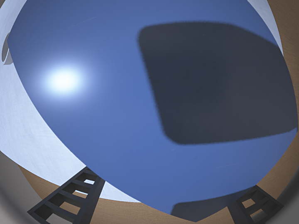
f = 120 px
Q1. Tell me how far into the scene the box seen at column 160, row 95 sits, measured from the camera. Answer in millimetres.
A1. roughly 26 millimetres

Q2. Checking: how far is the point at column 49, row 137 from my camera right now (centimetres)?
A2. roughly 15.4 centimetres

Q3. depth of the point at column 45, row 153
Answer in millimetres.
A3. roughly 169 millimetres

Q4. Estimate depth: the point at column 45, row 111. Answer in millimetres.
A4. roughly 30 millimetres

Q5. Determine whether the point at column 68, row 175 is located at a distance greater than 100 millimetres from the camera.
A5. yes

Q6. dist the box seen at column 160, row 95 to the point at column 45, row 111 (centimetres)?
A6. roughly 3.9 centimetres

